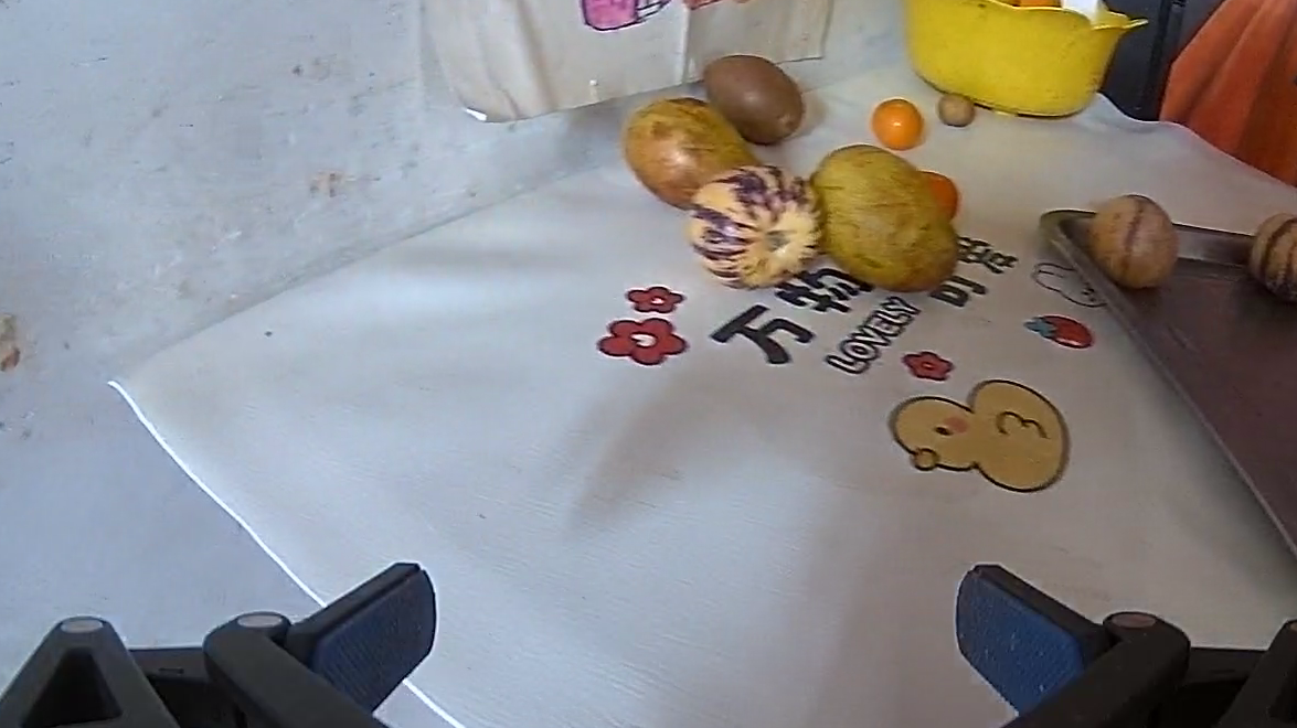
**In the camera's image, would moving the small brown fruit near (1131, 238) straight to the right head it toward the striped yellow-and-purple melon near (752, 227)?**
no

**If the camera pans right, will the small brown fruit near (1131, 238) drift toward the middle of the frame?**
yes

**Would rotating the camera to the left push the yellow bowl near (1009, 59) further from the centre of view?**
yes

